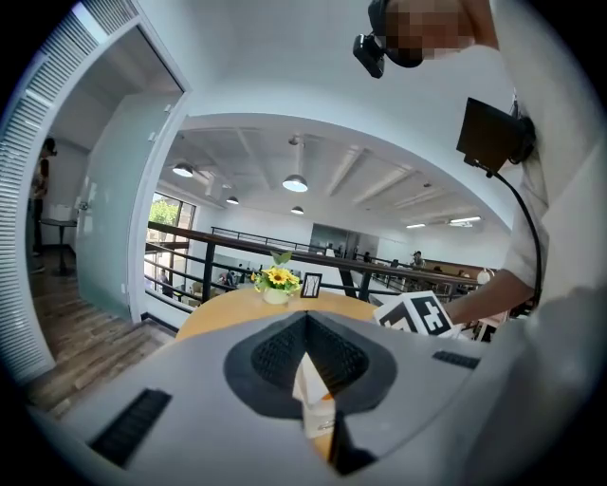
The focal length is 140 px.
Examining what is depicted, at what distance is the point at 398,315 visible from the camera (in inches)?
6.04

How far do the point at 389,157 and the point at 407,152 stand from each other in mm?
187

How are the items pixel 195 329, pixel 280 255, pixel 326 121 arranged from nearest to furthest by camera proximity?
pixel 195 329 < pixel 280 255 < pixel 326 121

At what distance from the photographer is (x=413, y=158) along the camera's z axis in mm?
1078

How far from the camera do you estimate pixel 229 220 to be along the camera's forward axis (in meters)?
5.650

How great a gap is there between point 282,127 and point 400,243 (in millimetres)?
6523

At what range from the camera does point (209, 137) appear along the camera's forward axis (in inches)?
108.45

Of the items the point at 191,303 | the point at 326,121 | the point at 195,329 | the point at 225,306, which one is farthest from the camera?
the point at 191,303

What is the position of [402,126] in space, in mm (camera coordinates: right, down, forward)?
(1000, -1187, 1039)

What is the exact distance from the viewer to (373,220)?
5695 millimetres

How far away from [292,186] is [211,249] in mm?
2037

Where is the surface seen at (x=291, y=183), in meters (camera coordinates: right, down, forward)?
(-0.229, -1.105, 2.526)

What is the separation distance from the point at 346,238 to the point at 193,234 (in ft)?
18.433

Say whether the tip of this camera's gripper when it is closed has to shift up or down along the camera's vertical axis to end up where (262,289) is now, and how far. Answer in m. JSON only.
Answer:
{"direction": "down", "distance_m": 0.153}

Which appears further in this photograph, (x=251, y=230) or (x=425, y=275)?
(x=251, y=230)

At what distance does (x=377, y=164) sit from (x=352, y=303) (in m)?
3.827

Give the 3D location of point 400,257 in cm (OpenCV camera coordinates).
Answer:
(429.1, 63.7, 565.1)

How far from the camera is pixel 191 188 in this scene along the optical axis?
4101 millimetres

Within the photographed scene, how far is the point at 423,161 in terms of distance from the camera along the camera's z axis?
105.1 centimetres

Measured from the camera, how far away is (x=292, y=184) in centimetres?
253.9

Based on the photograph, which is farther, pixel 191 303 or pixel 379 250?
pixel 379 250

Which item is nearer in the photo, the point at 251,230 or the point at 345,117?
the point at 345,117

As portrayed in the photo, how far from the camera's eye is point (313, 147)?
123.91 inches

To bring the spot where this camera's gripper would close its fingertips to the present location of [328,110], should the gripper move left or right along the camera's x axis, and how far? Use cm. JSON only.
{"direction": "right", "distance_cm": 21.1}

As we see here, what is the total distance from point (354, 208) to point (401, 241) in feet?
8.693

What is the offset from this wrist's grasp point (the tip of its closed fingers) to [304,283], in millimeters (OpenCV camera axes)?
(-3, 162, 643)

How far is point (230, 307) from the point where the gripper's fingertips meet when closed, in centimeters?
52.1
